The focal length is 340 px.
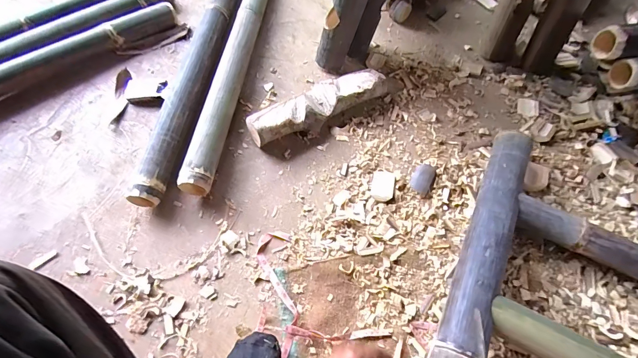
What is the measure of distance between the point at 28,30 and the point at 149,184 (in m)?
0.565

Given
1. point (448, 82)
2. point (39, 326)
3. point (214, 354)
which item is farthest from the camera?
point (448, 82)

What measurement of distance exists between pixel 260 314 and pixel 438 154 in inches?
19.50

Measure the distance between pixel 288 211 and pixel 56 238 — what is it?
459mm

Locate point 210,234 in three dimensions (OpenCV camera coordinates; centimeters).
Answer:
(-21.4, 10.9, 66.4)

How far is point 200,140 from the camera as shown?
2.273 ft

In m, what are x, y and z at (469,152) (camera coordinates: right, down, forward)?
(0.334, -0.059, 0.748)

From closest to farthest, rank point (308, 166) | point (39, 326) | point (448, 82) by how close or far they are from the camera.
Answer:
point (39, 326)
point (308, 166)
point (448, 82)

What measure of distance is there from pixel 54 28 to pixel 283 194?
71.4cm

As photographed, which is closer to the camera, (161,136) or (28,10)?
(161,136)

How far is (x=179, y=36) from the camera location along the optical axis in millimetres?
915

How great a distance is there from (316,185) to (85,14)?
2.460 ft

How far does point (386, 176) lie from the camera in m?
0.721

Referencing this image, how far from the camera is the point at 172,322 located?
58.8cm

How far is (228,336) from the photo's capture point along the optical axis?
0.581 m

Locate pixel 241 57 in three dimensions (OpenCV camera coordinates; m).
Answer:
(-0.185, -0.291, 0.809)

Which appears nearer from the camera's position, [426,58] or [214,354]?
[214,354]

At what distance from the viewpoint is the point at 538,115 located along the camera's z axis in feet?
2.571

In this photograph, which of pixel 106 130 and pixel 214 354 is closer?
pixel 214 354

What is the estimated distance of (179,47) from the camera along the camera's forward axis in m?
0.906

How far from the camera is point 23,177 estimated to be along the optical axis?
72.3 centimetres

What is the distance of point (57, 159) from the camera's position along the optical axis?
74.3cm

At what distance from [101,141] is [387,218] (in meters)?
0.660
